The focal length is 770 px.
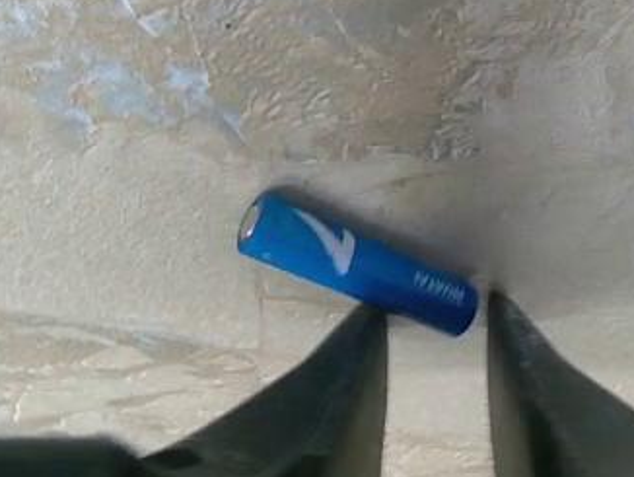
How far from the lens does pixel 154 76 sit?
0.361 ft

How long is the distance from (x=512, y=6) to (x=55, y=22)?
59mm

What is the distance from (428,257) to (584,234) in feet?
0.090

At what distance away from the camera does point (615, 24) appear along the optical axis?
0.095 m

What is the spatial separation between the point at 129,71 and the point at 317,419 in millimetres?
55

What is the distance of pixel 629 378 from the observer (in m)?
0.161

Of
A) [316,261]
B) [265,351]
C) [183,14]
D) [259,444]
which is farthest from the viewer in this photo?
[265,351]

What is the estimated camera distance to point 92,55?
0.108 m

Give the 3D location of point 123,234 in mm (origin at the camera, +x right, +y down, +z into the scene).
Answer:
(-32, -1, 138)

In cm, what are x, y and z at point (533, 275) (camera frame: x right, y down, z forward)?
(4.0, 0.7, 13.6)

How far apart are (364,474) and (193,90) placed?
59mm

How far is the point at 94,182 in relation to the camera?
0.128 metres

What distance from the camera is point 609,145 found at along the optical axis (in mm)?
110

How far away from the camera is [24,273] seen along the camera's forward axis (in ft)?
0.488

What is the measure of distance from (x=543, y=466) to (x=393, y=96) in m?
0.057

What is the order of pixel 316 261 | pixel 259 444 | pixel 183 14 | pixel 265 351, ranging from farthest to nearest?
1. pixel 265 351
2. pixel 316 261
3. pixel 183 14
4. pixel 259 444

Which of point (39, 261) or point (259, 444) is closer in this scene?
point (259, 444)

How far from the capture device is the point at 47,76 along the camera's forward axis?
0.112 meters

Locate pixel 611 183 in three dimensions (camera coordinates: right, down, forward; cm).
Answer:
(4.7, -0.9, 11.7)

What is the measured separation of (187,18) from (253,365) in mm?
86

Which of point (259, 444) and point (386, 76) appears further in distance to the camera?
point (386, 76)

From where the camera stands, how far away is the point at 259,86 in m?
0.109

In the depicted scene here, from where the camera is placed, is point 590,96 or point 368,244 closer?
point 590,96
